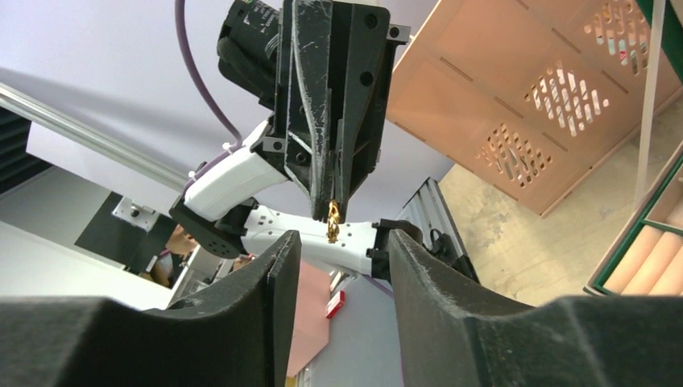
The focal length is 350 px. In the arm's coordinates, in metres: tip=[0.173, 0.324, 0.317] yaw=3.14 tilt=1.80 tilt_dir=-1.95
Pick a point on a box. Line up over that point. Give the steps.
Box: at (658, 214)
Going straight down, the gripper lands: below the image
Gap right in the image ~ 0.089 m
Gap up in the image ~ 0.123 m
Image right, in the arm's axes = (cos(yaw), sin(yaw)) = (cos(3.14), sin(3.14)) = (-1.000, 0.002)
Image up, in the arm's axes = (-sin(yaw), cos(yaw)) = (-0.002, -1.000)
Move = gap right * image right + gap up * image up = 0.089 * (-1.000, 0.002) + 0.123 * (-0.002, -1.000) = (-0.089, -0.123) m
New position = tip + move = (0.173, 0.324) + (-0.089, -0.123) = (0.084, 0.201) m
Distance to move = sqrt((-0.089)**2 + (-0.123)**2) = 0.152 m
Already lined up (within 0.02 m)? 0.152 >= 0.02, so no
